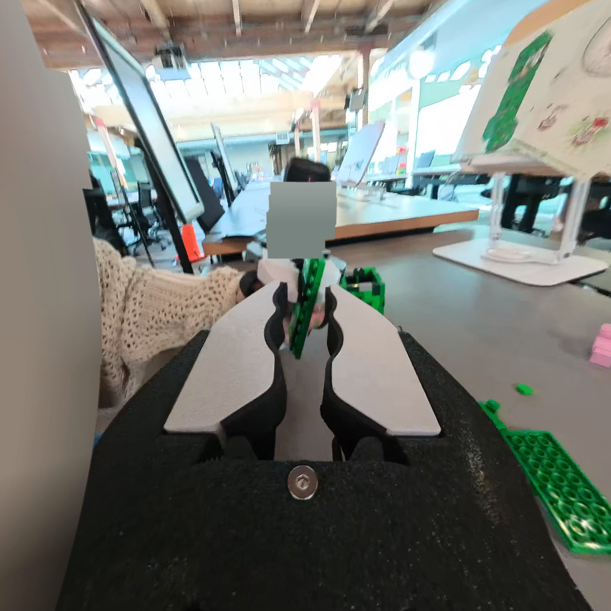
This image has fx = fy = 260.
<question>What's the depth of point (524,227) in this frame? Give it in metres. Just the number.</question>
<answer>2.01</answer>
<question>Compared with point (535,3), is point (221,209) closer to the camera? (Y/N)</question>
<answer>Y.</answer>
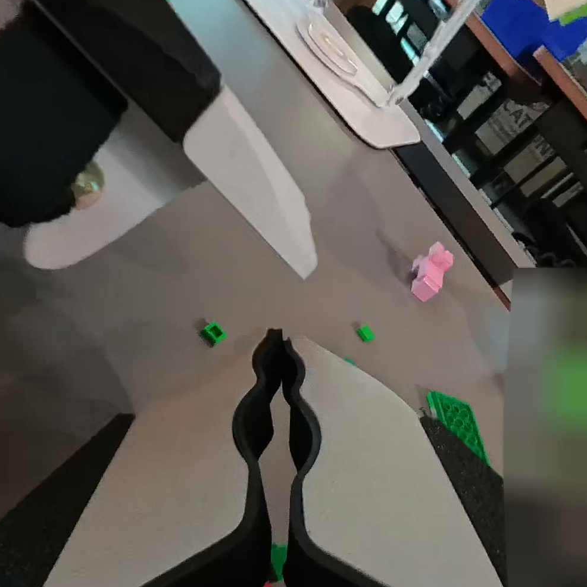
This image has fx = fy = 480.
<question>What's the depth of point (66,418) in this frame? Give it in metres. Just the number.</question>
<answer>0.14</answer>
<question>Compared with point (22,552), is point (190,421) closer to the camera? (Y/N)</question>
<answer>N.</answer>
